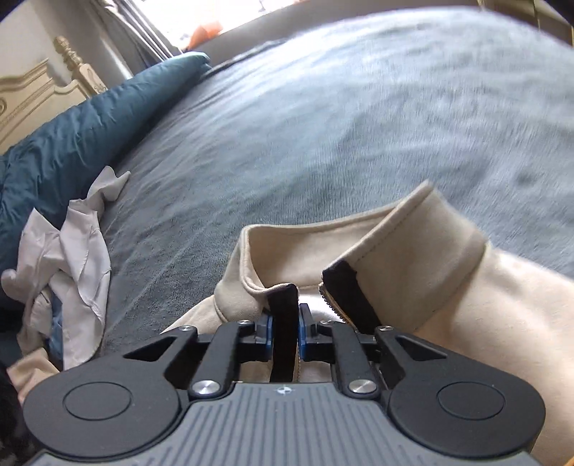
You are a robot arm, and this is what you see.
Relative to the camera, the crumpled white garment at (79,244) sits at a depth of 396 millimetres.
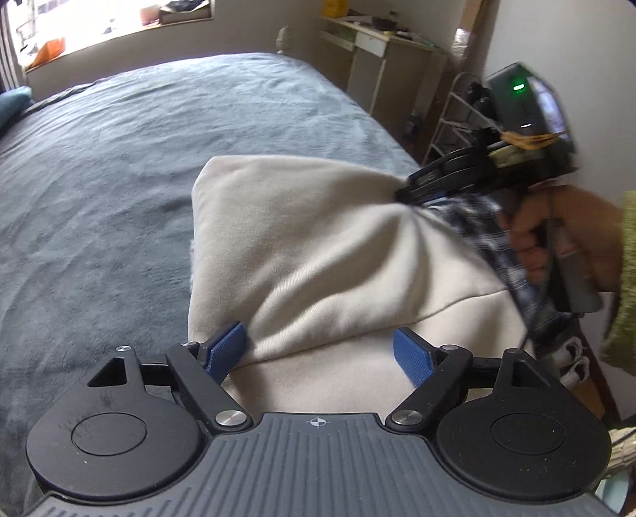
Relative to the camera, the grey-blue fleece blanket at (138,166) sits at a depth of 518 millimetres.
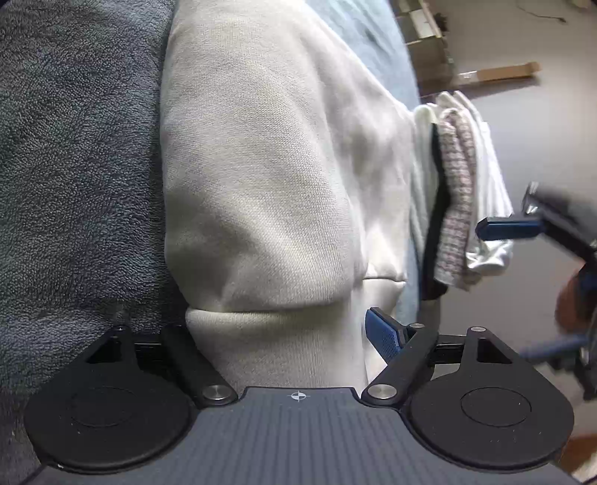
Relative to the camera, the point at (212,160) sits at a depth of 91 millimetres.
